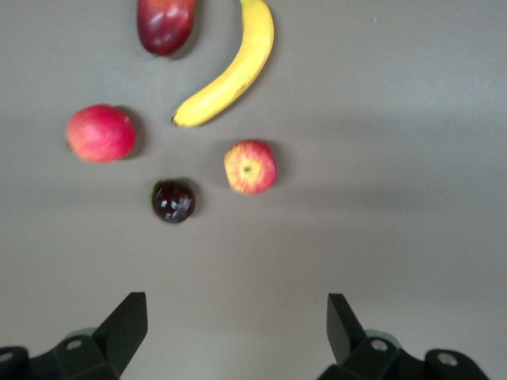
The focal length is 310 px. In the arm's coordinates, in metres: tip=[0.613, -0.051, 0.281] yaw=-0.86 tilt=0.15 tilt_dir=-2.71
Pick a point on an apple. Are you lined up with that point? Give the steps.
Apple: at (249, 162)
Where the gripper would land: (256, 189)
Error right in the image ≈ -0.006 m
Error up in the image ≈ 0.048 m
Image right, in the arm's axes = (cos(yaw), sin(yaw)) = (cos(-0.86), sin(-0.86)) = (0.652, -0.758)
Image up, in the arm's axes = (-sin(yaw), cos(yaw)) = (0.758, 0.652)
Move = error right * image right + error up * image up = -0.006 * (0.652, -0.758) + 0.048 * (0.758, 0.652) = (0.032, 0.036) m
Goal = tip + move = (0.613, -0.051) + (0.032, 0.036) = (0.645, -0.015) m
Length of the move = sqrt(0.032^2 + 0.036^2) = 0.048 m
Lined up (within 0.02 m)? 0.048 >= 0.02, so no
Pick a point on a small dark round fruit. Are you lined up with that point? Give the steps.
Small dark round fruit: at (173, 199)
Where the gripper would land: (256, 189)
Error right in the image ≈ -0.108 m
Error up in the image ≈ -0.002 m
Image right, in the arm's axes = (cos(yaw), sin(yaw)) = (cos(-0.86), sin(-0.86)) = (0.652, -0.758)
Image up, in the arm's axes = (-sin(yaw), cos(yaw)) = (0.758, 0.652)
Move = error right * image right + error up * image up = -0.108 * (0.652, -0.758) + (-0.002) * (0.758, 0.652) = (-0.072, 0.081) m
Goal = tip + move = (0.613, -0.051) + (-0.072, 0.081) = (0.541, 0.030) m
Length of the move = sqrt((-0.072)^2 + 0.081^2) = 0.108 m
Lined up (within 0.02 m)? 0.108 >= 0.02, so no
